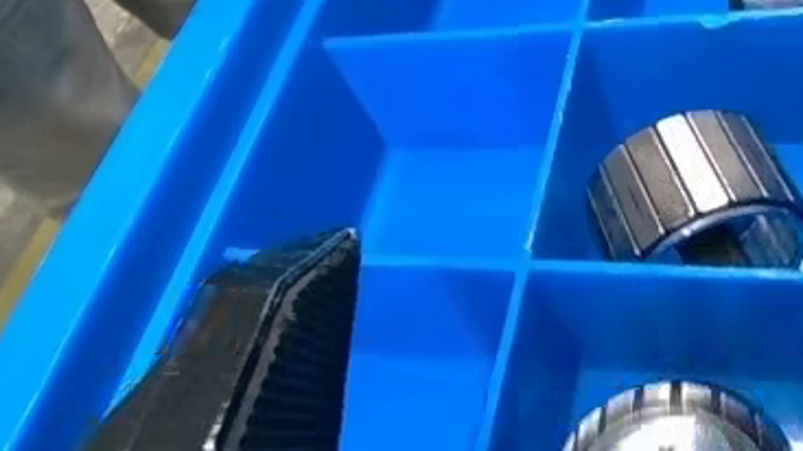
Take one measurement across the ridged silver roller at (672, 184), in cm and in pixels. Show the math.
Actual size ≈ 3.4 cm
Edges: (592, 181), (797, 191)
Apparent size = √((797 - 592)² + (191 - 181)²) = 205 px
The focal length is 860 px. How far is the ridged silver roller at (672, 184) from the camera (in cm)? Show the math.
Depth = focal length · actual size / apparent size = 860 · 3.4 / 205 = 14.3 cm
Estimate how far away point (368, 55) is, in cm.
17.0
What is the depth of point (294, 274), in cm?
8.2
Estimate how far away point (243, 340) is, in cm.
7.2
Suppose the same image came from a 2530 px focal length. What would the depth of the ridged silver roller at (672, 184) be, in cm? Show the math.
Depth = focal length · actual size / apparent size = 2530 · 3.4 / 205 = 42.0 cm
